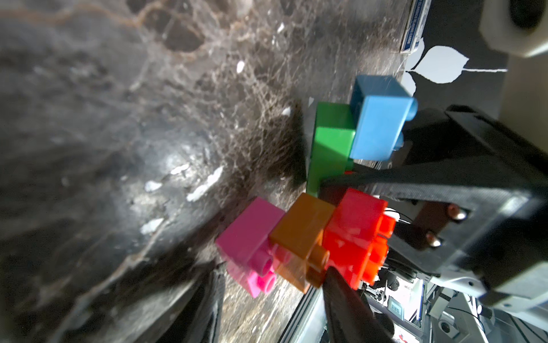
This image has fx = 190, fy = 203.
In end-effector coordinates, the vertical delta from the gripper's pointing axis to the green bar at 335,127 is 6.0 cm up.
Measured left/right from the fingertips, the green bar at 335,127 sits 3.4 cm right.
From where the picture was taken, the green bar at 335,127 is about 9.8 cm away.
